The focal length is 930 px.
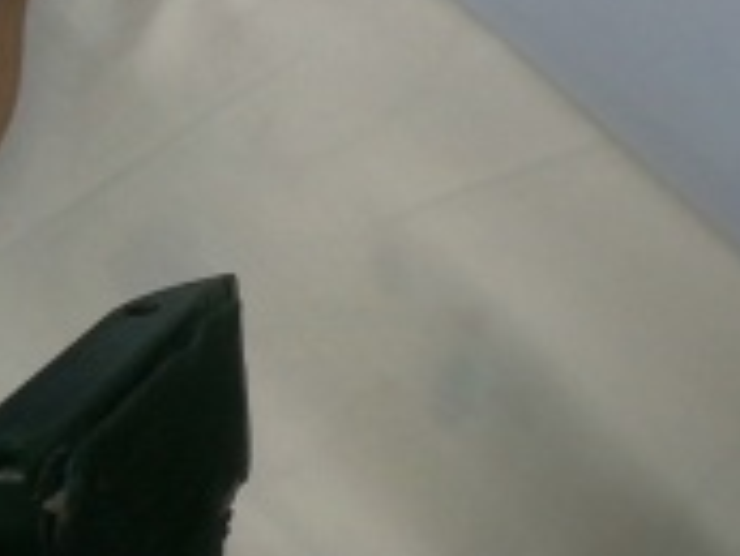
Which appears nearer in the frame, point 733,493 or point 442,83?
point 733,493

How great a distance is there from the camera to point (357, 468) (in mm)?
184

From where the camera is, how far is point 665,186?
197mm

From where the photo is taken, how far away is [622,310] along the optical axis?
186mm

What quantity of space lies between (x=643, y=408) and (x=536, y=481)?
25 mm

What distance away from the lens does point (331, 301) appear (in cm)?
20.1

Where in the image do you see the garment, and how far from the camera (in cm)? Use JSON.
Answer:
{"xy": [476, 515], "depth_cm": 17.5}

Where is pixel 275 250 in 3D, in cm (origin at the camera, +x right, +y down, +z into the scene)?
(-1.9, -0.6, 21.0)

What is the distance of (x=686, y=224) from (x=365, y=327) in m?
0.071

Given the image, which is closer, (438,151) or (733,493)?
(733,493)

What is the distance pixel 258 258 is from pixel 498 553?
8.3cm

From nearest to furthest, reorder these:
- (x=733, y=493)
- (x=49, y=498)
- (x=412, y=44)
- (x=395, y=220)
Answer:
(x=49, y=498) < (x=733, y=493) < (x=395, y=220) < (x=412, y=44)

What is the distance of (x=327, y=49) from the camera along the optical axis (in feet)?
0.762

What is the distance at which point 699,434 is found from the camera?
0.171 meters

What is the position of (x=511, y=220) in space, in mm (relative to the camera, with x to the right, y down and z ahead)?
(31, -13, 201)

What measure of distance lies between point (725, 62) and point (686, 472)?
0.099m

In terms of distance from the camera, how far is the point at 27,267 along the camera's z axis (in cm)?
22.1

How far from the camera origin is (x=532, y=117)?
0.211 m
